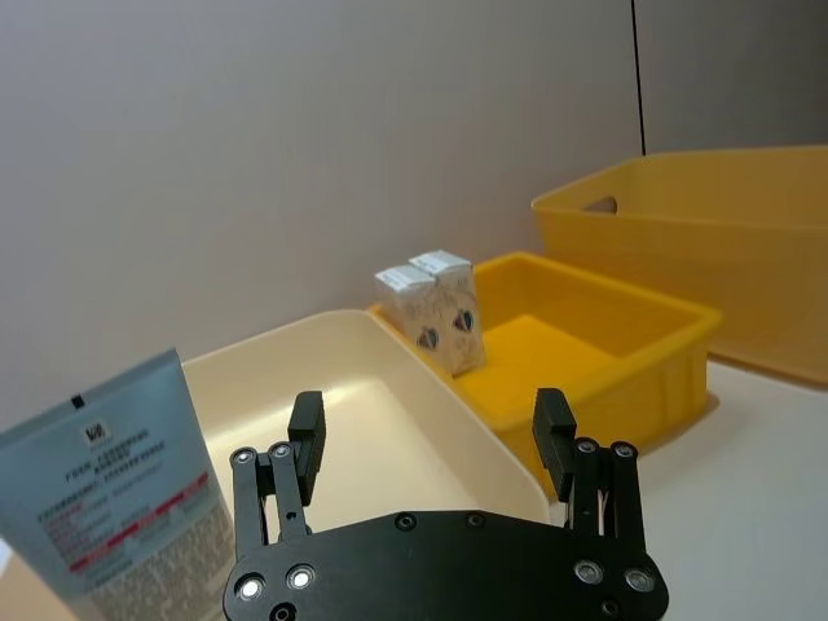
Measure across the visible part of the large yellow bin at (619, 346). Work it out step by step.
Real size: about 18.2 cm
Opposite edges: (487, 358), (691, 420)
Size in the image = sqrt((691 - 487)^2 + (420 - 358)^2) = 213 px
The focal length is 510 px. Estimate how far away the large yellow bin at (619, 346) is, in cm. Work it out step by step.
Distance = focal length * real size / size in the image = 510 * 18.2 / 213 = 43.6 cm
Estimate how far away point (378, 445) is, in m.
0.40
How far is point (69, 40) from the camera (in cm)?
35.5
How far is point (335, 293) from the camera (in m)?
0.49
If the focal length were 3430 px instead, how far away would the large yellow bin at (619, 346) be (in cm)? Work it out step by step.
Distance = focal length * real size / size in the image = 3430 * 18.2 / 213 = 293.1 cm
